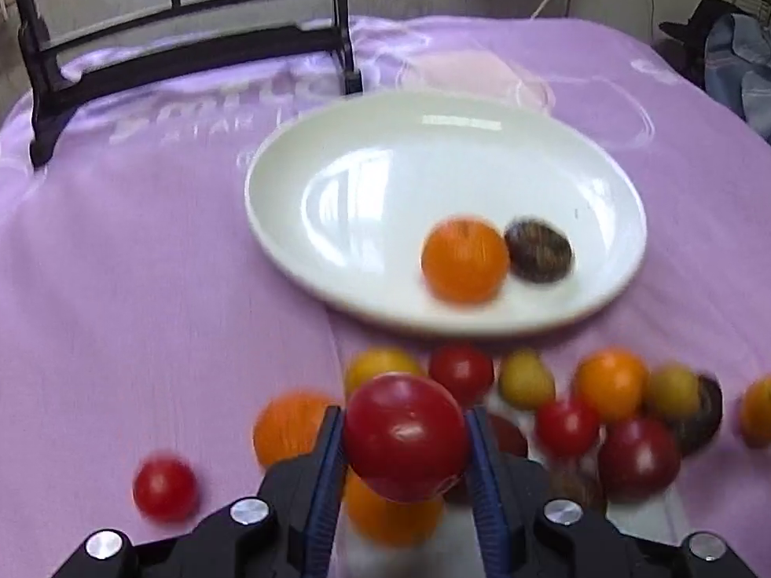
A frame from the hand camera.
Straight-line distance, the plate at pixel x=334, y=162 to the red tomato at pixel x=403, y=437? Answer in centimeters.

Somewhere around 27.5cm.

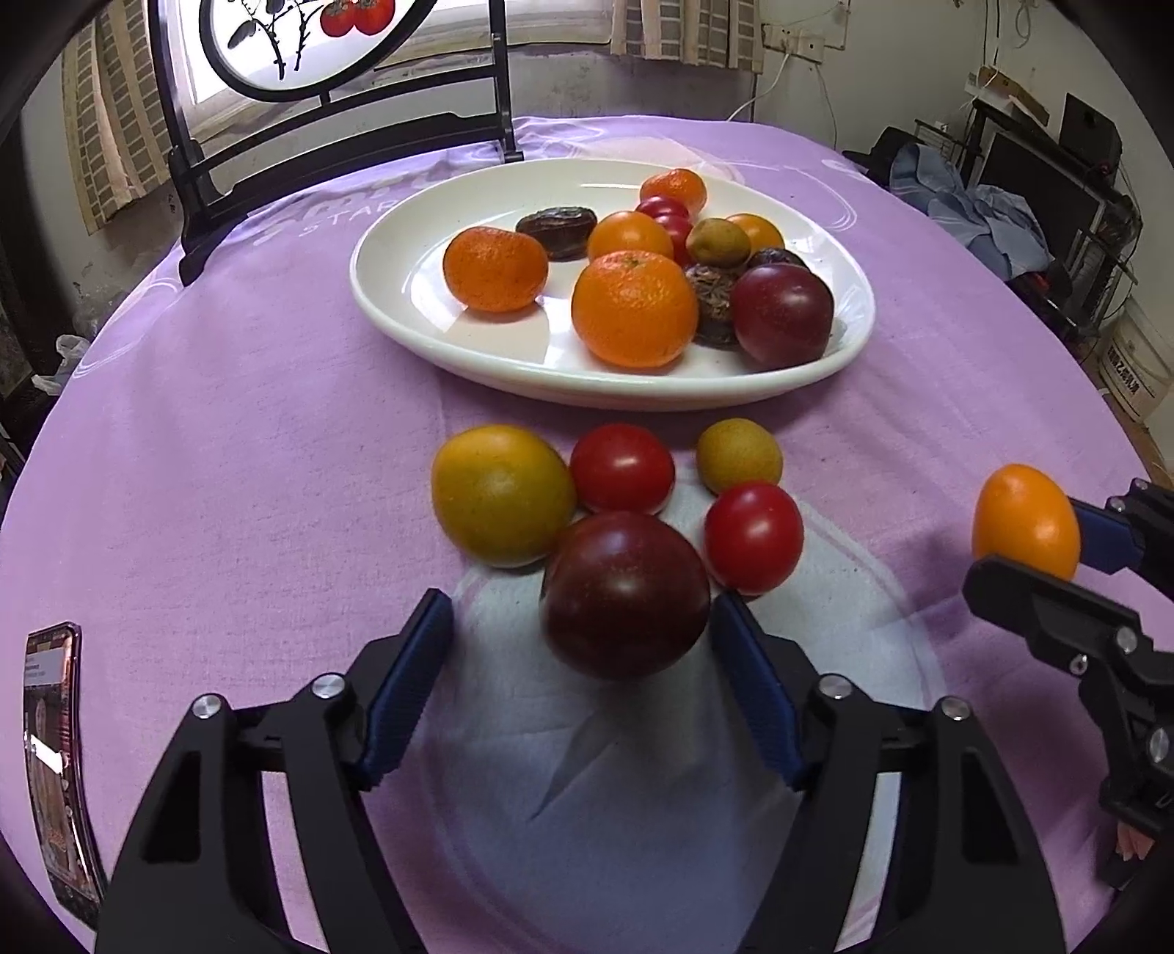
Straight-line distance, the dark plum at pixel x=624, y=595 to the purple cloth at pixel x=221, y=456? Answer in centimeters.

Somewhere around 18.0cm.

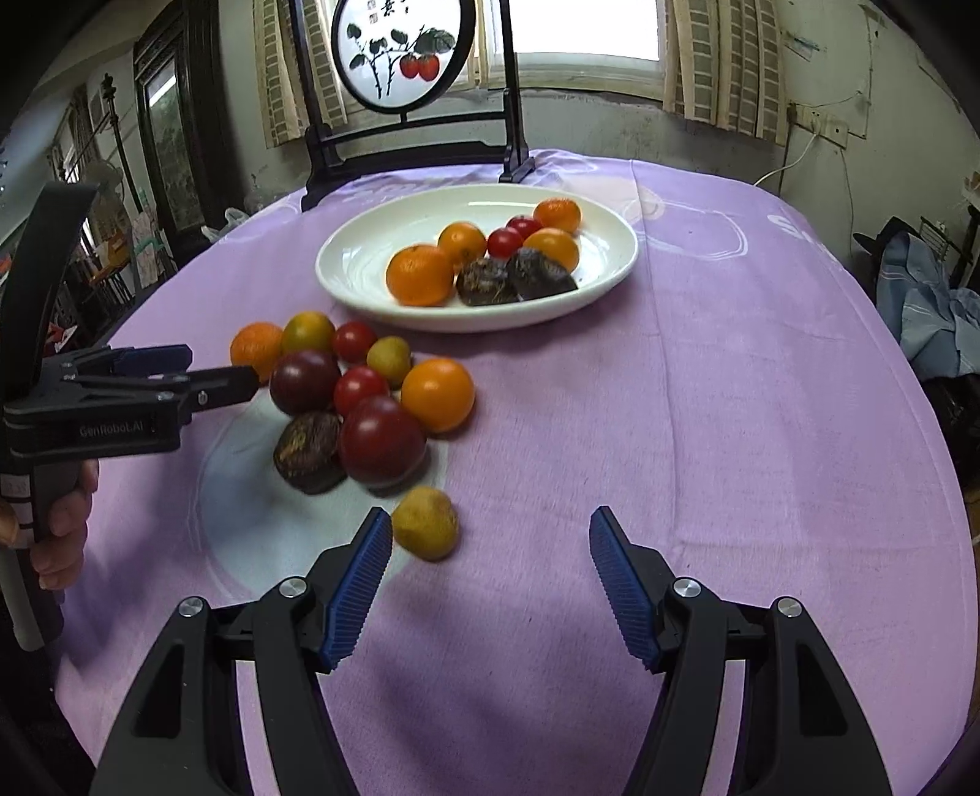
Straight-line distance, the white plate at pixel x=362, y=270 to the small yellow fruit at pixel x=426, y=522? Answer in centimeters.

Somewhere around 23.8cm.

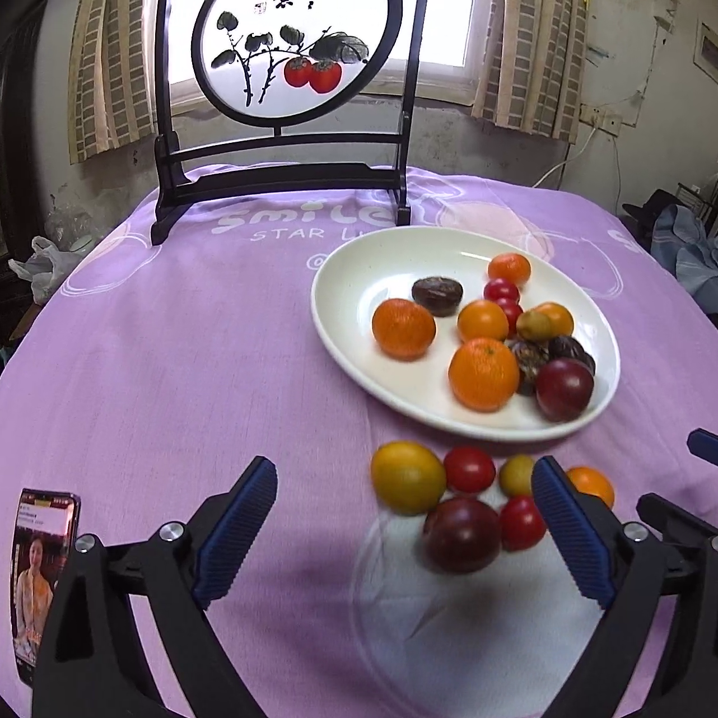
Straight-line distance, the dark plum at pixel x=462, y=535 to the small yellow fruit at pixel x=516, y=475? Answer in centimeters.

Somewhere around 5.3cm.

